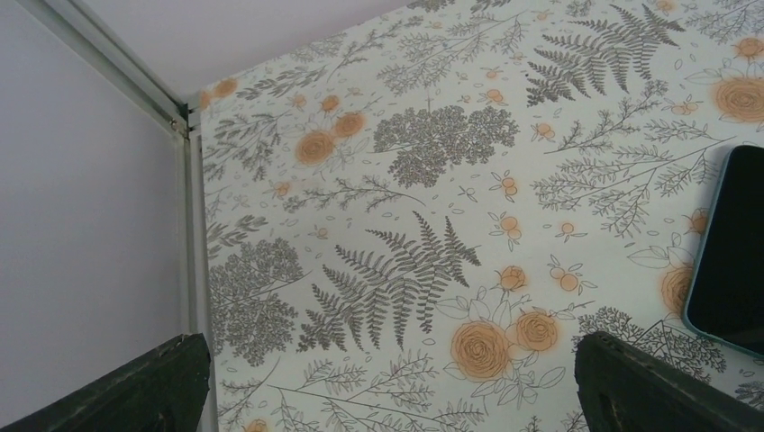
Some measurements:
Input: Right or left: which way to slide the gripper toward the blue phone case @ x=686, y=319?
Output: right
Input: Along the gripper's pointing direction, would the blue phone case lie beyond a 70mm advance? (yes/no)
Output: Yes.
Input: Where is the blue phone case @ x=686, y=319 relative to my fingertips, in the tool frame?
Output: Right 189mm, then down 93mm, then forward 125mm.
